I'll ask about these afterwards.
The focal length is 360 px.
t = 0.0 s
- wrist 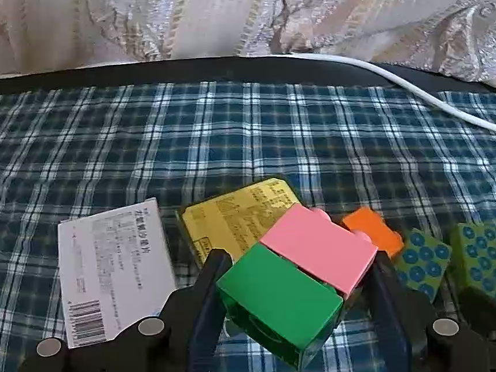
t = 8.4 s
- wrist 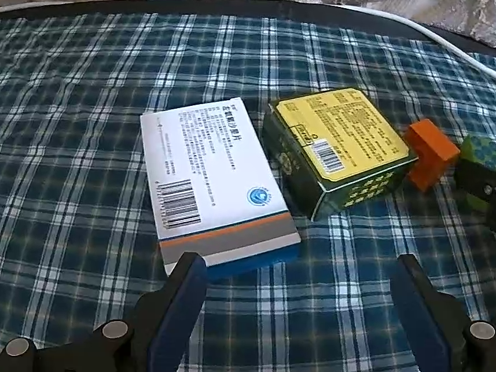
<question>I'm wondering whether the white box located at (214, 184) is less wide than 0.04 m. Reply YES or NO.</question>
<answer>NO</answer>
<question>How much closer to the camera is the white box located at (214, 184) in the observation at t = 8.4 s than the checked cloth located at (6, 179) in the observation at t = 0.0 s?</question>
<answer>0.033 m</answer>
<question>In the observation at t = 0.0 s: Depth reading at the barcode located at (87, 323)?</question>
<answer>0.137 m</answer>
